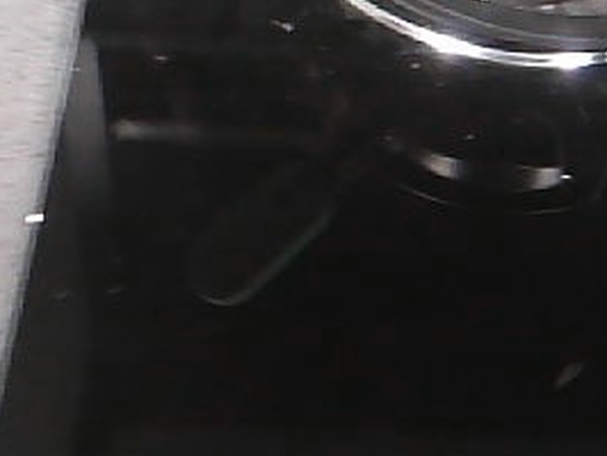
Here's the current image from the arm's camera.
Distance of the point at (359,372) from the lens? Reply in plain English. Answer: The depth is 0.298 m.
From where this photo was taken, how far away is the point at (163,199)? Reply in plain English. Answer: Roughly 0.324 m.
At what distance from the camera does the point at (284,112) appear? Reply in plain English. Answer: It's 0.344 m away.
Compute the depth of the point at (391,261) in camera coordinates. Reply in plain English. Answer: Estimated at 0.317 m.
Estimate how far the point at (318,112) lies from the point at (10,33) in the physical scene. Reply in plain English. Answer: The distance is about 0.103 m.
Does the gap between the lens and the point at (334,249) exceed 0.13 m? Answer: Yes
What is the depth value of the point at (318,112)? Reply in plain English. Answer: Its depth is about 0.344 m.
